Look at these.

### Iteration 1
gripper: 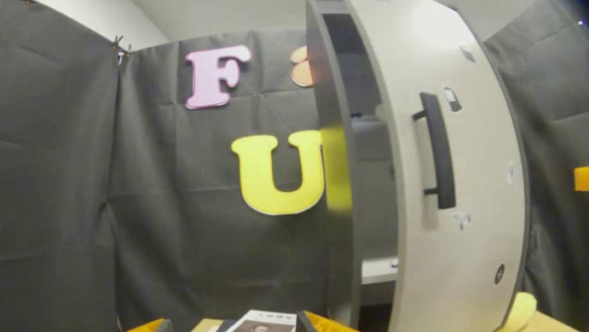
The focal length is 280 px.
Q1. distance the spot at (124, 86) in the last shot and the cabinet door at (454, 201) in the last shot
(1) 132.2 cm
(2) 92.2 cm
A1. 1

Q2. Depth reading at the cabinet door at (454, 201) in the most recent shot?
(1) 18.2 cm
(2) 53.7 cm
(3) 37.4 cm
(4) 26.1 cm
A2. 3


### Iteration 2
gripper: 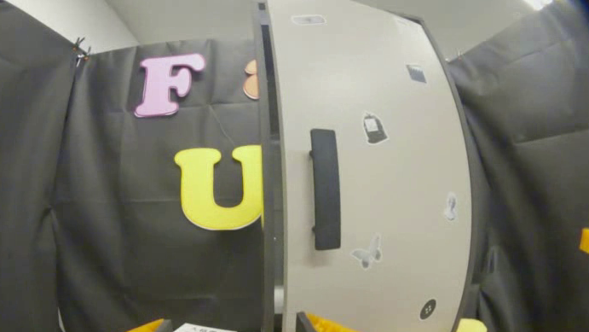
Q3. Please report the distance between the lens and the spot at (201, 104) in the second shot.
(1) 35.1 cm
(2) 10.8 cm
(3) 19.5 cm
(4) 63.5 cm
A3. 4

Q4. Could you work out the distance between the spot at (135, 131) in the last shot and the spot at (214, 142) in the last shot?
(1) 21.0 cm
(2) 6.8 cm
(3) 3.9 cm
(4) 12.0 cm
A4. 1

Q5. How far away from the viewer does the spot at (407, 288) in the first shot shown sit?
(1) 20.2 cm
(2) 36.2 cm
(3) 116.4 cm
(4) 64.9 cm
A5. 2

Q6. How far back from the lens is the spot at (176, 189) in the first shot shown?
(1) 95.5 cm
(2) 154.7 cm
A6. 1

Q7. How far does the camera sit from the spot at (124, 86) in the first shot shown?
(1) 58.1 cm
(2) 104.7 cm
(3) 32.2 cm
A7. 2

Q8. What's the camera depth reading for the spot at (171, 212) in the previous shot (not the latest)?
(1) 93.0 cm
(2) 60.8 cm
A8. 1

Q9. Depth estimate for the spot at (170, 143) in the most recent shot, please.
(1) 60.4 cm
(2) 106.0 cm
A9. 1

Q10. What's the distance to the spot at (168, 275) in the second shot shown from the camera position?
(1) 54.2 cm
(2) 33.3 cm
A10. 1

